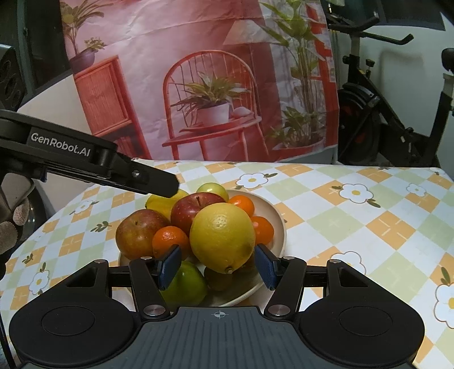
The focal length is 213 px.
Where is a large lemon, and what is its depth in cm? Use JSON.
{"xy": [223, 236], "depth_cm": 13.8}
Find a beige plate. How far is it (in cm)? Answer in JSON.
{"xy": [279, 224], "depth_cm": 22.4}
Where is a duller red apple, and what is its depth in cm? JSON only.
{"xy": [139, 233], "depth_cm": 21.3}
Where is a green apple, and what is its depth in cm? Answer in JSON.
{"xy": [184, 287], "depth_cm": 16.3}
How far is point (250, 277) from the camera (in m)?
0.195
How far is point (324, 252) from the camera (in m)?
0.203
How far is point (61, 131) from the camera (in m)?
0.079
